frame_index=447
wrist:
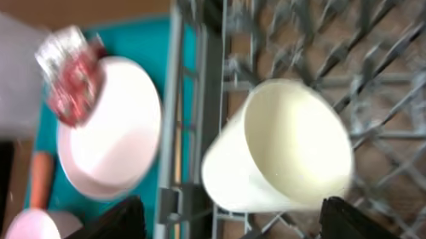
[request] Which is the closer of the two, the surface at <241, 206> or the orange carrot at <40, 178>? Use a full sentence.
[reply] Comparing how far the surface at <241, 206> and the orange carrot at <40, 178> are from the camera, the nearer is the surface at <241, 206>.
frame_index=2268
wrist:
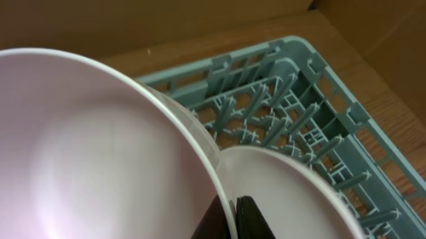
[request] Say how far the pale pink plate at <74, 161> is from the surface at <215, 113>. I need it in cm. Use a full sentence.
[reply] A straight line from the pale pink plate at <74, 161> to the surface at <215, 113> would be 27.4 centimetres long.
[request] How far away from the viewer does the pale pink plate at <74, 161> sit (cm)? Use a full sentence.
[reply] The camera is separated from the pale pink plate at <74, 161> by 14.2 centimetres.
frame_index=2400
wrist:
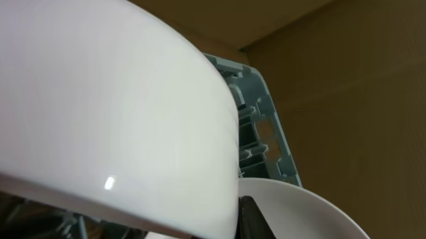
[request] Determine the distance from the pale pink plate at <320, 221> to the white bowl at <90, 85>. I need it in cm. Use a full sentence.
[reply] A string stretched from the pale pink plate at <320, 221> to the white bowl at <90, 85> would measure 17.2 centimetres.
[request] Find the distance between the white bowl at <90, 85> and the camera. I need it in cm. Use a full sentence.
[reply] From the viewpoint of this photo, the white bowl at <90, 85> is 6.7 centimetres away.
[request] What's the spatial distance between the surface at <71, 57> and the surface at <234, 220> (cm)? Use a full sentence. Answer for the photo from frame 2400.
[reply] In the real scene, the surface at <71, 57> and the surface at <234, 220> are separated by 6.0 centimetres, point to point.
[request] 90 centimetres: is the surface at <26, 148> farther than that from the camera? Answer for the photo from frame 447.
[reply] No
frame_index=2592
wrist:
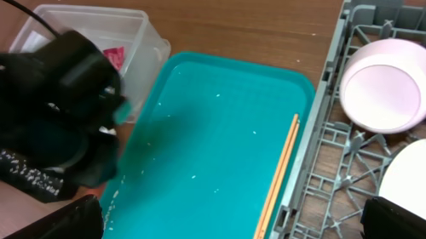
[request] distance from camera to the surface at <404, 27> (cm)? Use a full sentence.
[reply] Looking through the camera, the surface at <404, 27> is about 39.7 centimetres away.
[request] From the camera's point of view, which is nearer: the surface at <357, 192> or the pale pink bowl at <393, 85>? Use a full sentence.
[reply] Measured from the camera, the closer of the surface at <357, 192> and the pale pink bowl at <393, 85> is the pale pink bowl at <393, 85>.
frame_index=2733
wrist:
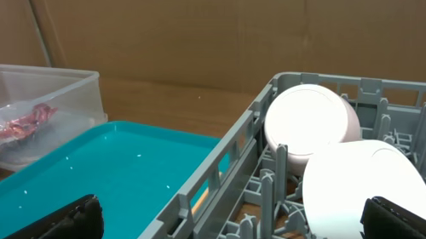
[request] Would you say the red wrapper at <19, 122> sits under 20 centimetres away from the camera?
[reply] No
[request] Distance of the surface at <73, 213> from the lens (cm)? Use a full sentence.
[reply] The surface at <73, 213> appears at a camera distance of 8.3 centimetres.
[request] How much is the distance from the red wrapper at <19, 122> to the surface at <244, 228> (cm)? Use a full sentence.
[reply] A string stretched from the red wrapper at <19, 122> to the surface at <244, 228> would measure 37.5 centimetres.
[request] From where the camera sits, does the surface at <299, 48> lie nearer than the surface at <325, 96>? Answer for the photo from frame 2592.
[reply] No
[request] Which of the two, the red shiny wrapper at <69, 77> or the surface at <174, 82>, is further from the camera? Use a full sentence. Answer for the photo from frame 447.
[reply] In terms of distance to the camera, between the red shiny wrapper at <69, 77> and the surface at <174, 82> the larger belongs to the red shiny wrapper at <69, 77>.
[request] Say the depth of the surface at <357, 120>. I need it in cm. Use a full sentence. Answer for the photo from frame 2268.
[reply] The distance from the camera to the surface at <357, 120> is 36.6 centimetres.
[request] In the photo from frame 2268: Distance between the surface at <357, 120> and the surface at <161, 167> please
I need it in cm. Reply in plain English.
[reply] Straight-line distance, the surface at <357, 120> to the surface at <161, 167>: 32.3 centimetres.
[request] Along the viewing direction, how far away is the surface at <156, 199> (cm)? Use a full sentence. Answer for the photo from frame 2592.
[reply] The surface at <156, 199> lies at roughly 48.0 centimetres from the camera.
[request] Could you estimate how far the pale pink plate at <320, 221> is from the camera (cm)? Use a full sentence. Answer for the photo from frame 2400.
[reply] Measured from the camera, the pale pink plate at <320, 221> is 18.3 centimetres away.
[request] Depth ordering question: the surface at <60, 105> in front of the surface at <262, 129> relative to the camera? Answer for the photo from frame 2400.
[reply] Yes
